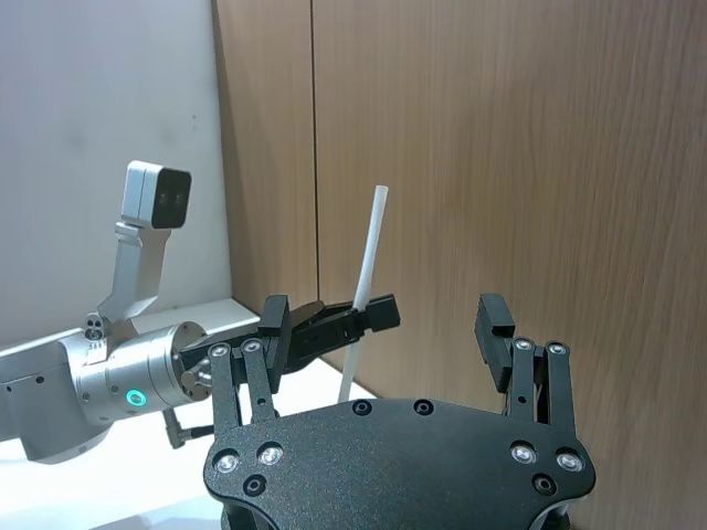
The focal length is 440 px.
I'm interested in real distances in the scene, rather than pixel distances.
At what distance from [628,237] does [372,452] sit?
278mm

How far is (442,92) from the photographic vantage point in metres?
0.420

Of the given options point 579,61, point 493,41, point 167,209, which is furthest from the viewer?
point 493,41

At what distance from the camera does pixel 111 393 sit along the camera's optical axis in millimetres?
293

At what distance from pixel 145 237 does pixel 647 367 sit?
14.08 inches

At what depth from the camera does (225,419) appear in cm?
13.0

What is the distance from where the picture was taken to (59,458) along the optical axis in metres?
0.312

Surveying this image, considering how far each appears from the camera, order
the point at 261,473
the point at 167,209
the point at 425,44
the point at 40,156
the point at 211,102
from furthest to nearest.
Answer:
the point at 211,102 → the point at 40,156 → the point at 425,44 → the point at 167,209 → the point at 261,473

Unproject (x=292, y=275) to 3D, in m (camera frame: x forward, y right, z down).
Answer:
(0.694, -0.101, 0.017)

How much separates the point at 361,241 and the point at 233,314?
16.07 inches

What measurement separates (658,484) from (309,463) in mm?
319

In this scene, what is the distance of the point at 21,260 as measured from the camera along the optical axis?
71.1 centimetres

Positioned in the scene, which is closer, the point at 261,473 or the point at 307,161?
the point at 261,473

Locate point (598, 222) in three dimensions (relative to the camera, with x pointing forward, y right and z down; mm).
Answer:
(319, 180, -31)

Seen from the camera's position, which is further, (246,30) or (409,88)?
(246,30)

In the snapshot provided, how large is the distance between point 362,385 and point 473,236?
0.280 meters

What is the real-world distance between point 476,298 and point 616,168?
167mm

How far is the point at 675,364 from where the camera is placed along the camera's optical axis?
288 mm

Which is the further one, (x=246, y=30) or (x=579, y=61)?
(x=246, y=30)

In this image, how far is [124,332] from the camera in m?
0.313

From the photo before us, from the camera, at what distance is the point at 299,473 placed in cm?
10.6

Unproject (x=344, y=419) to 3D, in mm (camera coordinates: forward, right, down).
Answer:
(121, -3, 43)

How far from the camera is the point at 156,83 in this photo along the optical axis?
764 mm
